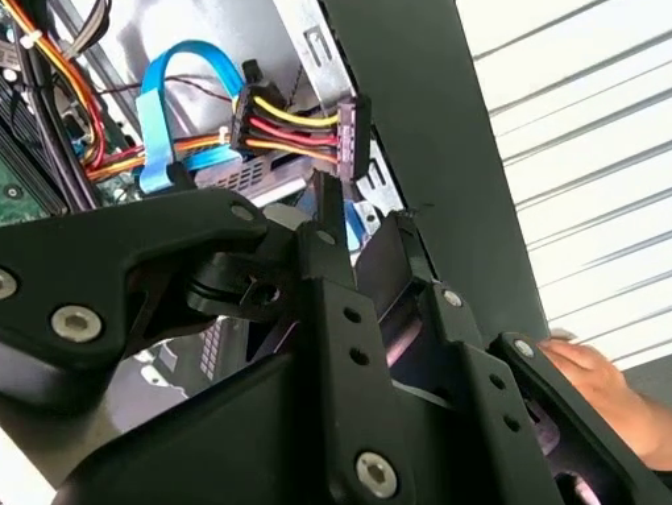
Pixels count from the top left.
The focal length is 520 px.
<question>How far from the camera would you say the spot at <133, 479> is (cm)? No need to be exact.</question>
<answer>It's roughly 6 cm from the lens.</answer>
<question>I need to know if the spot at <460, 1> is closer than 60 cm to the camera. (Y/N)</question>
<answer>Y</answer>
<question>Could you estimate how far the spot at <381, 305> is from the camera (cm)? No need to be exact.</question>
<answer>It's roughly 13 cm from the lens.</answer>
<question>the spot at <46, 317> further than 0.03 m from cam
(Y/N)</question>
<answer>Y</answer>
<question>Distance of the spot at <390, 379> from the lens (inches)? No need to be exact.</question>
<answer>The spot at <390, 379> sits about 3 in away.</answer>
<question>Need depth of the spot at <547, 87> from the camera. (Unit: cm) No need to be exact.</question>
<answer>Maybe 35 cm.</answer>
